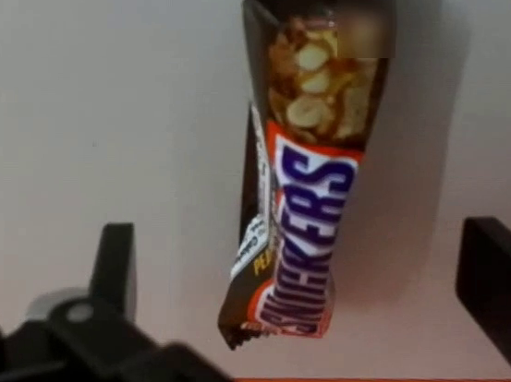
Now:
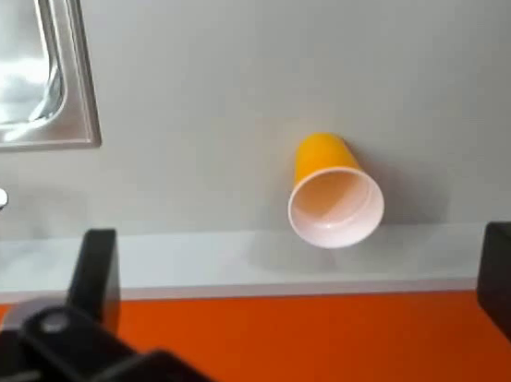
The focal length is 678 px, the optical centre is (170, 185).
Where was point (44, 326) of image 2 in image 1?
on the gripper
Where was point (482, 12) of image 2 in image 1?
out of view
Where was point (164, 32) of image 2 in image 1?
out of view
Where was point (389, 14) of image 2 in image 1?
out of view
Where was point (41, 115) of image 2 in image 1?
out of view
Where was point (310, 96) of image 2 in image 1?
out of view
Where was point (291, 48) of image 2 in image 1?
out of view
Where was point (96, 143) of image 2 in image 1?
out of view
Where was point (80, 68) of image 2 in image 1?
out of view
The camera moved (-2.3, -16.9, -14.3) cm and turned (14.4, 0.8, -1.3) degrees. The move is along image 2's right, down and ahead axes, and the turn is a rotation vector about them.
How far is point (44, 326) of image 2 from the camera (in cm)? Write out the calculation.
Same point in image 1: it moves with the camera, so can't triangulate
Estimated depth ~ 11.5 cm
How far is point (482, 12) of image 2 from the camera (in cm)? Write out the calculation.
Same point in image 1: out of view, so can't triangulate
Estimated depth ~ 67.9 cm
